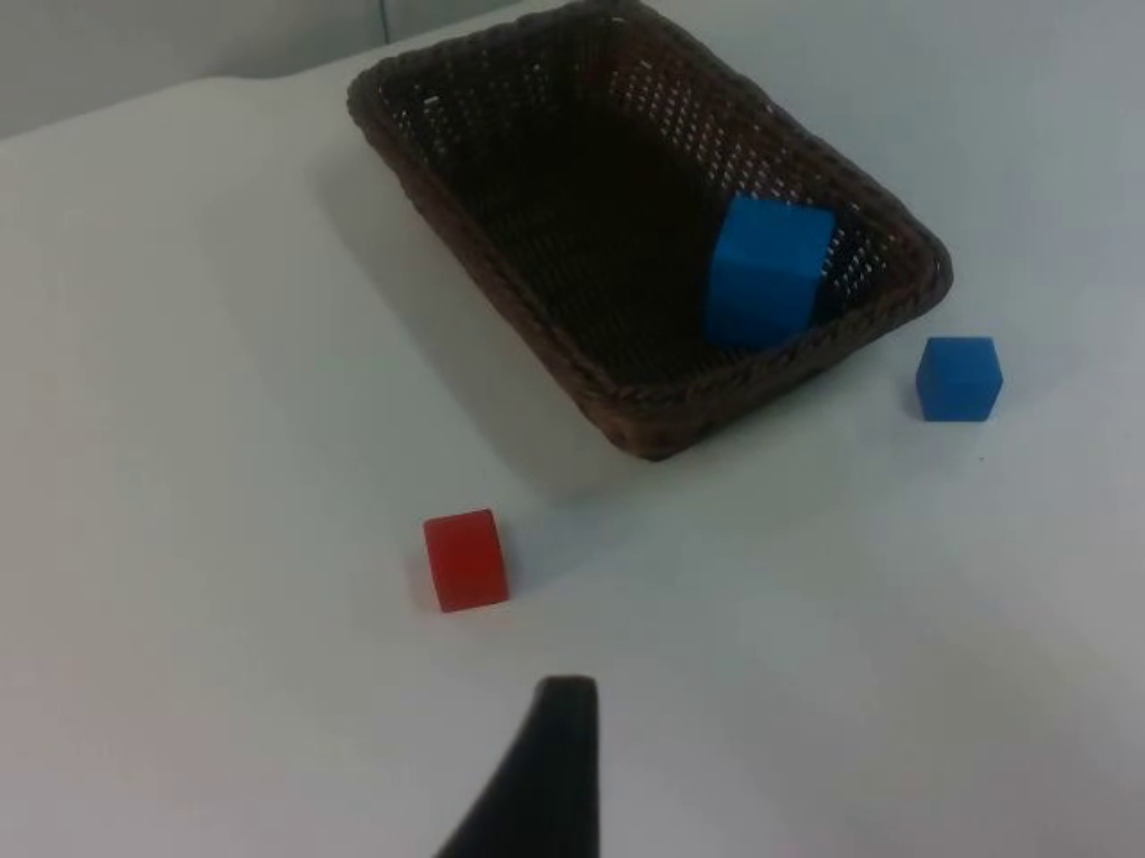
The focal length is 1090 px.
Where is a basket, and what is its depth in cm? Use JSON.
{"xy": [575, 143], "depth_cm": 64.8}
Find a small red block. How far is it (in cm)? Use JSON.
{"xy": [467, 563], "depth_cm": 43.5}
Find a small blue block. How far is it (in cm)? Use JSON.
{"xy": [959, 374], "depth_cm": 50.1}
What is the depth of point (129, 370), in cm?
54.7
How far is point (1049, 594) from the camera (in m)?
0.457
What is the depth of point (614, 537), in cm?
47.8
